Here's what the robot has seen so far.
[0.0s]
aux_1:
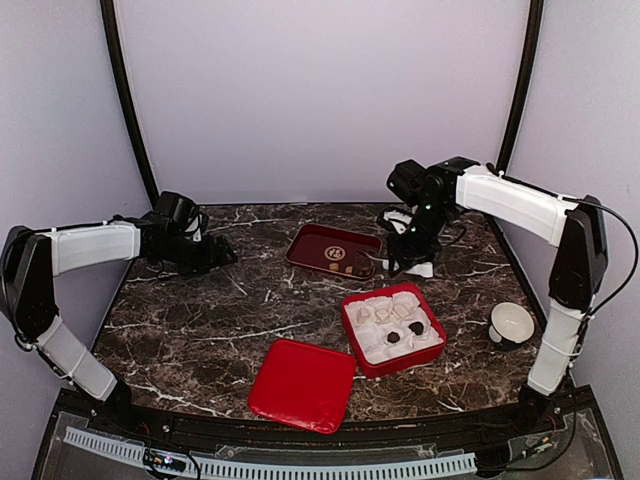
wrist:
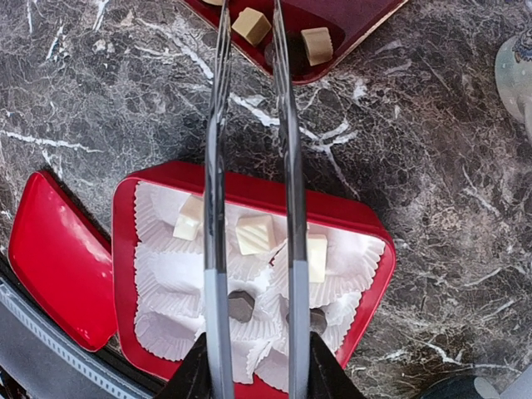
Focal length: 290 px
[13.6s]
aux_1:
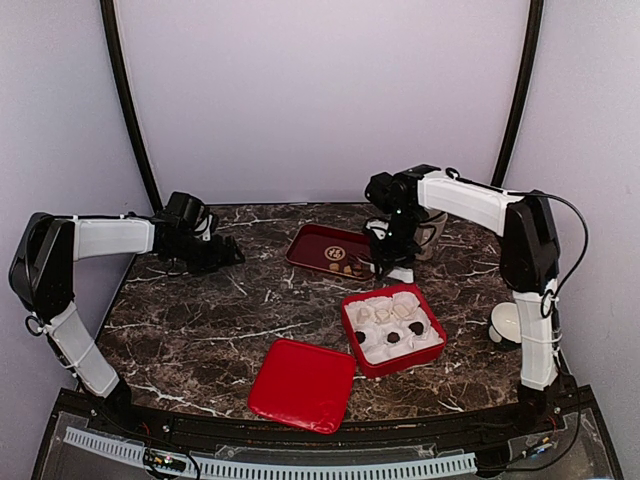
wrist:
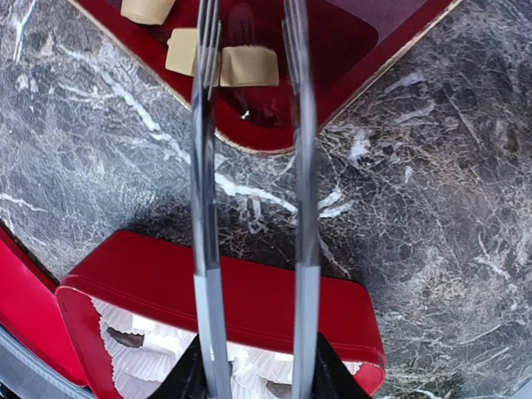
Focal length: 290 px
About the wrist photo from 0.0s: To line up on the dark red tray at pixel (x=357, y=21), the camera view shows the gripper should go up.
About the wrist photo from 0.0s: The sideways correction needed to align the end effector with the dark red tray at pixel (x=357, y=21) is 6.9 centimetres to the right.
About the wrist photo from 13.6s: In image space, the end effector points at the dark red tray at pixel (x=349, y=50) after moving up.
